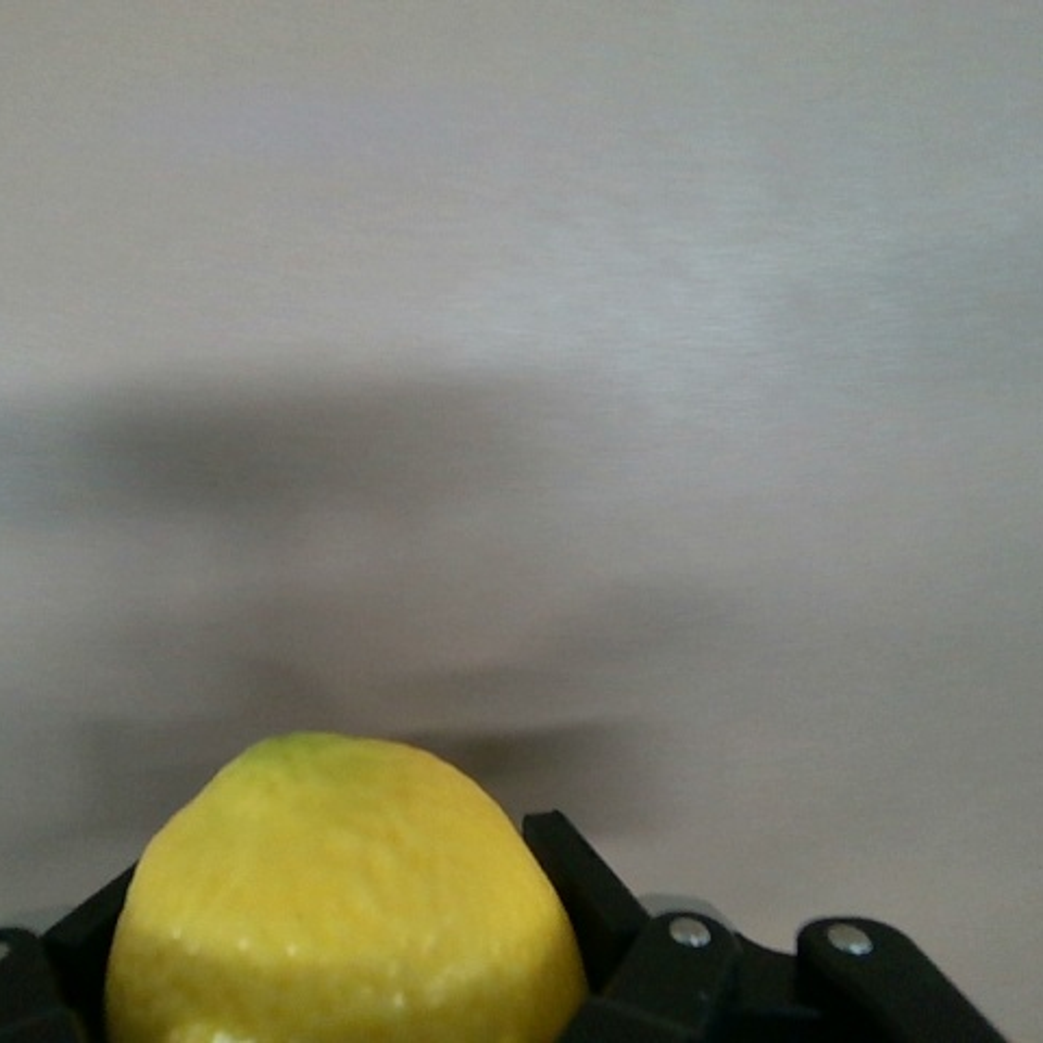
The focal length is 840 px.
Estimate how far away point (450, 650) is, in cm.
18.6
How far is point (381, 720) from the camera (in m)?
0.189
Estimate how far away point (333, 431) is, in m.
0.179
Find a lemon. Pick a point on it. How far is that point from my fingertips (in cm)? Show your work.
Where the fingertips would meet: at (380, 831), depth ~ 16.4 cm
Lemon: at (340, 891), depth ~ 10.4 cm
Forward = object depth - fingertip depth = 10.4 - 16.4 = -6.0 cm
Right of the fingertips ~ -0.1 cm
Down from the fingertips ~ -1.4 cm
Total distance = sqrt(forward**2 + right**2 + down**2) = sqrt((-6.0)**2 + (-0.1)**2 + (-1.4)**2) = 6.2 cm
